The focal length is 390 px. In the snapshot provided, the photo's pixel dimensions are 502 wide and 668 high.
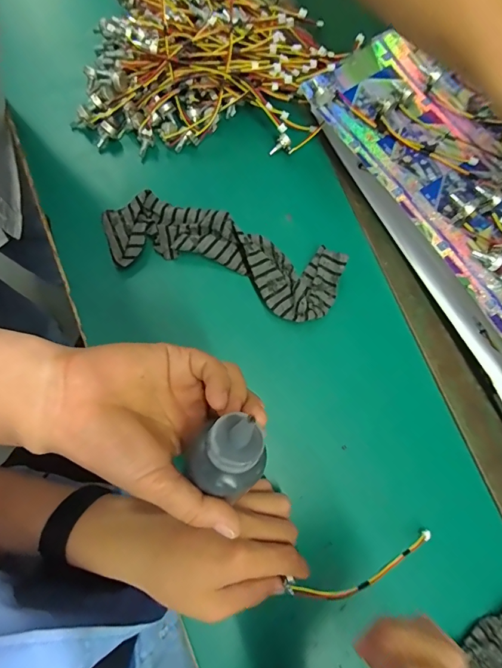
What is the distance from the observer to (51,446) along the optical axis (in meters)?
0.20

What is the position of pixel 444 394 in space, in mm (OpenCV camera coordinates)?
(195, 62, 396)

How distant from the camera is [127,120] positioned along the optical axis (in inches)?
15.93

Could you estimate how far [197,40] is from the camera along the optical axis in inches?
14.91

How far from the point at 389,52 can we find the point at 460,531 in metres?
0.48

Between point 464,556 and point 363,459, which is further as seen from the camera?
point 363,459

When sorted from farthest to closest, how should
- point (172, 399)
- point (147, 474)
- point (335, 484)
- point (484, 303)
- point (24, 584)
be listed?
1. point (335, 484)
2. point (484, 303)
3. point (24, 584)
4. point (172, 399)
5. point (147, 474)

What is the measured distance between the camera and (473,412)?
39.3 cm

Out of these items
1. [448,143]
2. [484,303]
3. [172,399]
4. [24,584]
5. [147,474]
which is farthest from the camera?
[448,143]

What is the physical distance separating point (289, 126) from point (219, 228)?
148mm

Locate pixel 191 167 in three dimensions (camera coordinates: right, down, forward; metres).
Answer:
(-0.066, -0.186, 0.439)

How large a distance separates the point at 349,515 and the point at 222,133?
43.2 cm

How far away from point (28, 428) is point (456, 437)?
1.230 feet

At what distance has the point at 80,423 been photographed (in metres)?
0.20

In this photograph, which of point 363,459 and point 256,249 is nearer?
point 256,249

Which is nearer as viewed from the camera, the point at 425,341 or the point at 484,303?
the point at 484,303

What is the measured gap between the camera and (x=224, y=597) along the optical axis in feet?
0.94

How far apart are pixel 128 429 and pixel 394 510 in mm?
302

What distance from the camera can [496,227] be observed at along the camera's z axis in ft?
1.19

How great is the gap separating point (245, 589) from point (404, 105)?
458mm

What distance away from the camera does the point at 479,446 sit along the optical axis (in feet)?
1.27

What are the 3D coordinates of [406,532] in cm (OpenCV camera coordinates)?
(15.0, 19.2, 37.9)

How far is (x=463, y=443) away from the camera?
1.276ft
